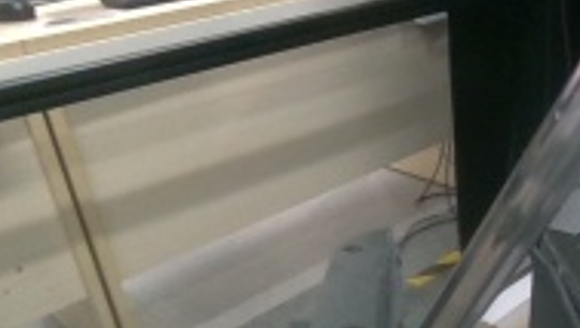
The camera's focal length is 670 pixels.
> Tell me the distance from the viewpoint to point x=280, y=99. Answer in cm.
151.7 centimetres.
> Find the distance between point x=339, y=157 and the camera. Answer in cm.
164.8 centimetres.
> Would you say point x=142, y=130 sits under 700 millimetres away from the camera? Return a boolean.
False
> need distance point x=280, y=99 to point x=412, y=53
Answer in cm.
39.9 centimetres.
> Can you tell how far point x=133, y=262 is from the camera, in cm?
142.2 centimetres.
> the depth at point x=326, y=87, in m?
1.578 metres.
